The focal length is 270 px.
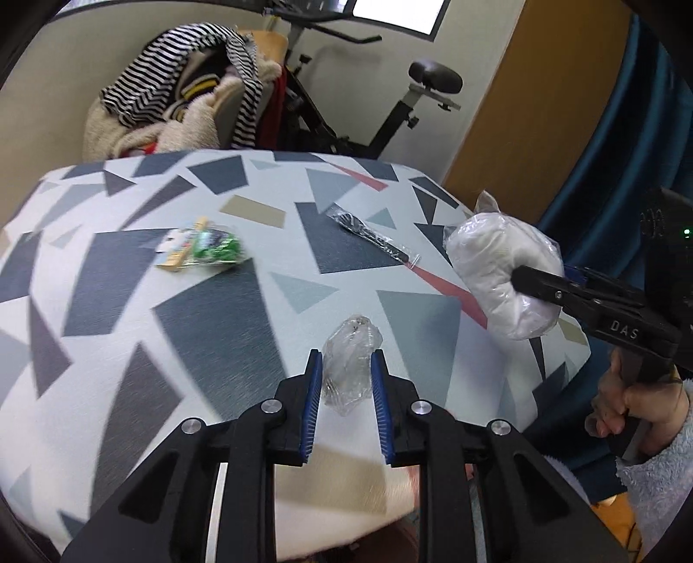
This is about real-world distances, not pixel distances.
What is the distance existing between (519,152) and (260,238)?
0.65 metres

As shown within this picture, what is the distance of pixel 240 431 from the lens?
6.1cm

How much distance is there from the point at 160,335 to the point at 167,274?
68mm

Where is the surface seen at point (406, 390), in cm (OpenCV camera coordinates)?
(2.1, 3.6, 8.6)

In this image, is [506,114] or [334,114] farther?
[334,114]

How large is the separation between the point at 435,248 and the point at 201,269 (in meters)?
0.30

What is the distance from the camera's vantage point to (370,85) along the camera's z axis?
3.228 ft

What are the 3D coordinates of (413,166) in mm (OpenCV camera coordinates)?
(330, -574, 1146)

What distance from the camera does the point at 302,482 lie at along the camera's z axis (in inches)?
5.31

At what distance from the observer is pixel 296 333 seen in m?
0.21

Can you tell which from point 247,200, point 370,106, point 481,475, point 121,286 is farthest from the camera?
point 370,106

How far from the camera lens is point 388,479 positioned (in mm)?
148

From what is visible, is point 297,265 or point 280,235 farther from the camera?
point 280,235

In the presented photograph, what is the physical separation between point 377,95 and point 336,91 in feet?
0.69

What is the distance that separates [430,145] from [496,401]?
1162 mm

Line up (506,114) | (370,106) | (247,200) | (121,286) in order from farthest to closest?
(370,106) → (506,114) → (247,200) → (121,286)

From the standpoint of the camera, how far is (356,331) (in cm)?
14.1

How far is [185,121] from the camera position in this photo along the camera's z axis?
0.46 metres

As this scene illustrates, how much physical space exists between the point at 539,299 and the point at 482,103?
0.60m

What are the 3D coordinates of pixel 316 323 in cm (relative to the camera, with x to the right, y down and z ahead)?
(-2.4, 3.0, 22.5)

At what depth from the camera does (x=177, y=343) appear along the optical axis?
17.3cm

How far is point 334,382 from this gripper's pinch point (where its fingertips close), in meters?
0.01

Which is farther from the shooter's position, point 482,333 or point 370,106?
point 370,106

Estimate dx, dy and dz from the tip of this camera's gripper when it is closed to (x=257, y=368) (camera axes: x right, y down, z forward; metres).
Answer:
(-0.064, 0.025, 0.052)

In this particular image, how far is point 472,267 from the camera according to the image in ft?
0.61

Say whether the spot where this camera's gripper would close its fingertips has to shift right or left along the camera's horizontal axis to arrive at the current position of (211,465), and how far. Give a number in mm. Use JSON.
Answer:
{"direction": "left", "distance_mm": 37}

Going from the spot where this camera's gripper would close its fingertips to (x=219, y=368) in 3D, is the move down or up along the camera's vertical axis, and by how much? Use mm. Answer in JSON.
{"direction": "down", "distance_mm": 24}
